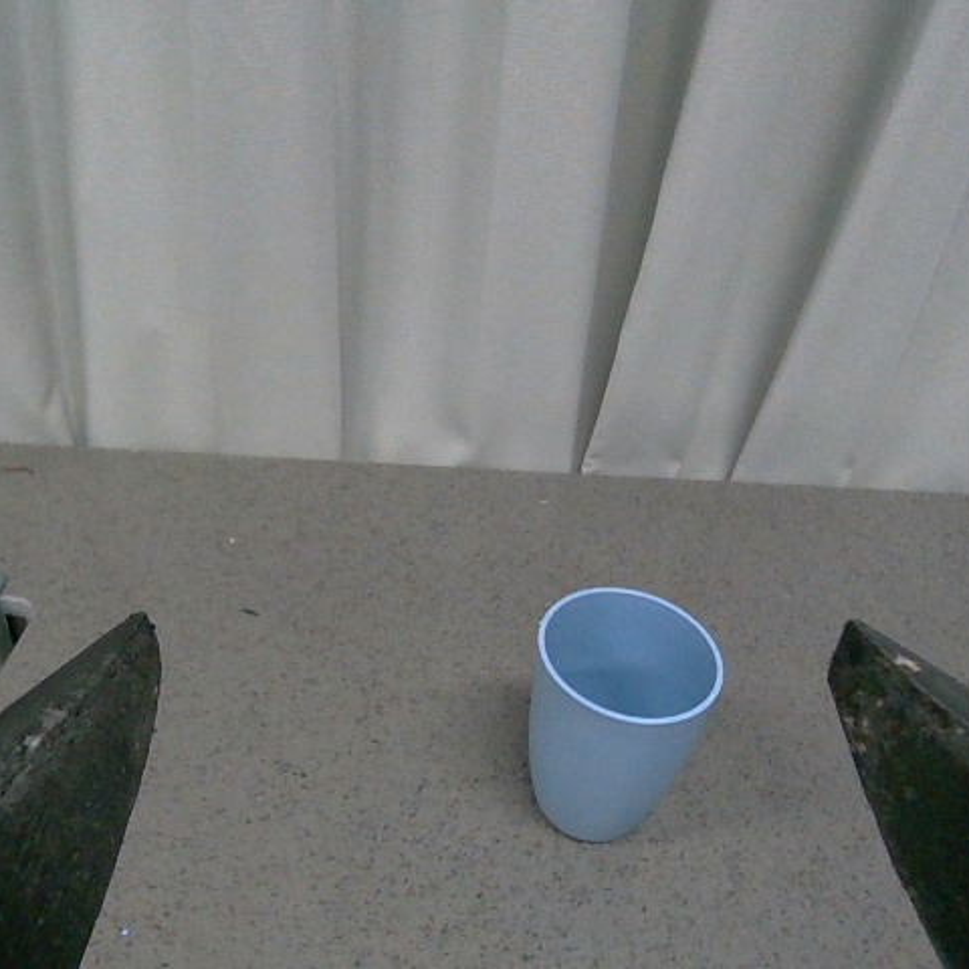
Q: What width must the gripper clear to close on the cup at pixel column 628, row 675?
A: Approximately 7.1 centimetres.
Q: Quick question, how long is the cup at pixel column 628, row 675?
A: I'd say 11.6 centimetres.
